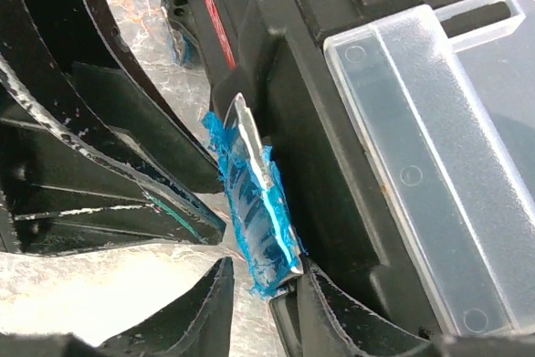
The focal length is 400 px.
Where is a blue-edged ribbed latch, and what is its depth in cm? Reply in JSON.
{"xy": [267, 237], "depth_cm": 13.4}
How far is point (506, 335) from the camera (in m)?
0.104
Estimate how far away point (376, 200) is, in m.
0.114
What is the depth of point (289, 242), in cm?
12.9
